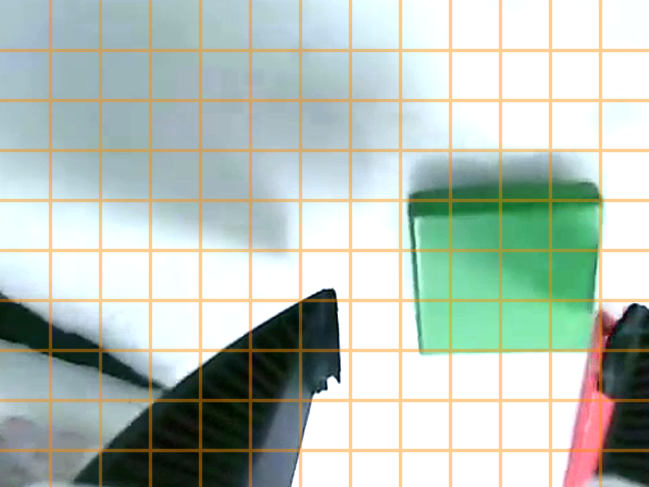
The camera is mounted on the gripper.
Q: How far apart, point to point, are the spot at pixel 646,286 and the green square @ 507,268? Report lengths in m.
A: Approximately 0.036 metres.
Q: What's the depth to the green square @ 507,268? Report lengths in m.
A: Approximately 0.132 metres.
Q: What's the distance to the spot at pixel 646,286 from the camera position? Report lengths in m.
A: Approximately 0.142 metres.
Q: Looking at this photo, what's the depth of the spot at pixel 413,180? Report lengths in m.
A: Approximately 0.131 metres.
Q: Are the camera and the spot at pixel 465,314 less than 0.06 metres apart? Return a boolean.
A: False
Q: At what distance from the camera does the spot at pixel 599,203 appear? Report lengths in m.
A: Approximately 0.125 metres.
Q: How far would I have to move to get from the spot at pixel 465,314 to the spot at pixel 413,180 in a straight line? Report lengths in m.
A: Approximately 0.032 metres.
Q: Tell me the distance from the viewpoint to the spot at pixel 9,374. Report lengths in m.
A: Approximately 0.148 metres.
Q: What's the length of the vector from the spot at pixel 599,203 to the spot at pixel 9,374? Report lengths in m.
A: Approximately 0.133 metres.
